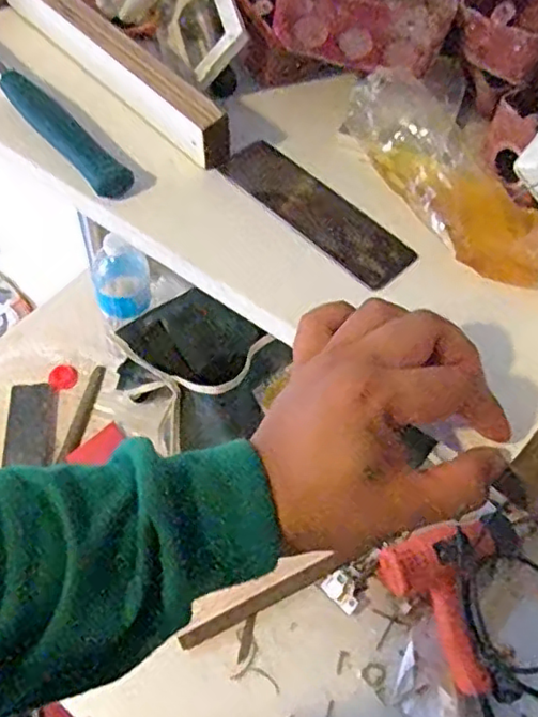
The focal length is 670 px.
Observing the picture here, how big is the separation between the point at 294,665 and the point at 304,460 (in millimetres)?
636

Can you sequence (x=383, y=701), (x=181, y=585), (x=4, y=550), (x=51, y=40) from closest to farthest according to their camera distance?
(x=4, y=550) < (x=181, y=585) < (x=51, y=40) < (x=383, y=701)

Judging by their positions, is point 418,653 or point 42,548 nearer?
point 42,548

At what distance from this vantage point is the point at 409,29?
39.3 centimetres

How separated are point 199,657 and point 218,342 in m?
0.387

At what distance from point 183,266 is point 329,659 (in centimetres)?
63.2

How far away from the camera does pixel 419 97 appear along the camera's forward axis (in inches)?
15.84

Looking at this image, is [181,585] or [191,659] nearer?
[181,585]

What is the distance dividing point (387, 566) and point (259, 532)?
629mm

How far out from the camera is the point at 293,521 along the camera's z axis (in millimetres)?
297

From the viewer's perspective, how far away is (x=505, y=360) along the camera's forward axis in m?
0.366

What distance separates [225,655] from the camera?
0.844m

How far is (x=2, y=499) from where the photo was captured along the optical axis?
0.908ft

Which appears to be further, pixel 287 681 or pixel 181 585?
pixel 287 681

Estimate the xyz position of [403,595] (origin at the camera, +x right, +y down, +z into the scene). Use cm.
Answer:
(17.0, 29.9, 87.6)

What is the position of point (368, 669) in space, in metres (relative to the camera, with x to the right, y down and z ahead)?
(0.120, 0.376, 0.847)

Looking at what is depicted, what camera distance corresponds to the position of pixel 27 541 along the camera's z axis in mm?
267

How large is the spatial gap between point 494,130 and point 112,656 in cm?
35.5

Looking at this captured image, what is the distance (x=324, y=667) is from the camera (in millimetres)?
846

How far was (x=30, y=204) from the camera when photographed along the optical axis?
169.4 cm

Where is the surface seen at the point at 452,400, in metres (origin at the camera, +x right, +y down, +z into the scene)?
(0.084, 0.019, 0.311)

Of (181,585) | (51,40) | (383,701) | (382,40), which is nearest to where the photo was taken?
(181,585)

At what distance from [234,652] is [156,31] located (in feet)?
2.305
